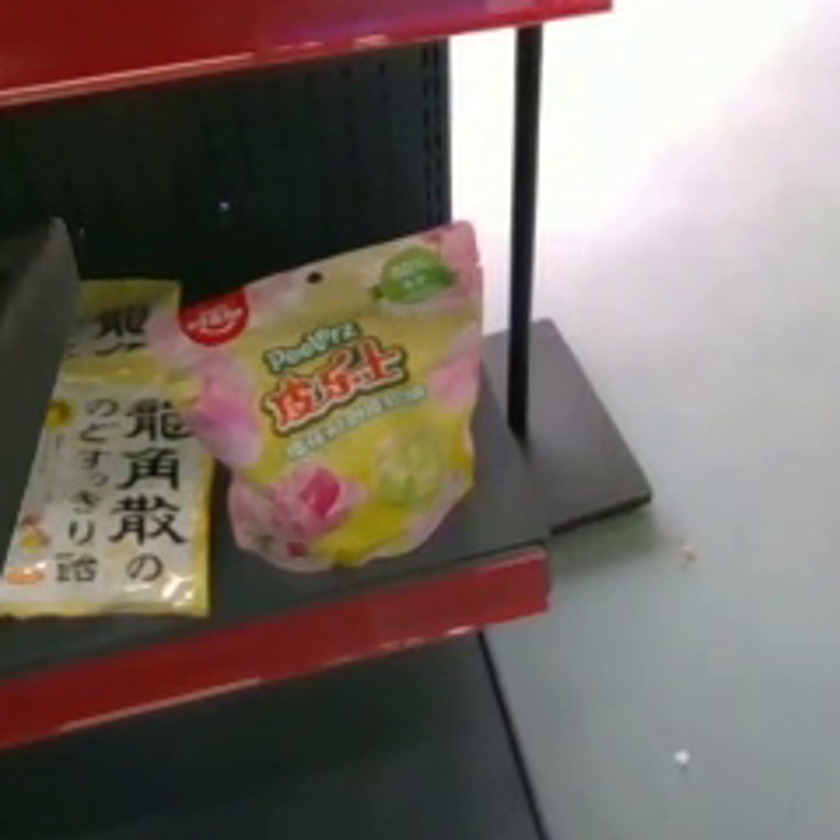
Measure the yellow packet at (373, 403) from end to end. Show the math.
True span ≈ 15.4 cm
Edge pixels: (215, 452), (476, 372)
Apparent span = sqrt((476 - 215)^2 + (452 - 372)^2) = 273 px
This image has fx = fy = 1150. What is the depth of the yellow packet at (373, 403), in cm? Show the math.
Depth = focal length * true span / apparent span = 1150 * 15.4 / 273 = 64.9 cm
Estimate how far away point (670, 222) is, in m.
1.871
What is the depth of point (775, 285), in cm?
177.0
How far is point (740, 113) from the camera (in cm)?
207.9
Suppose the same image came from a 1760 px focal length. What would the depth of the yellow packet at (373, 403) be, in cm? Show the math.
Depth = focal length * true span / apparent span = 1760 * 15.4 / 273 = 99.3 cm
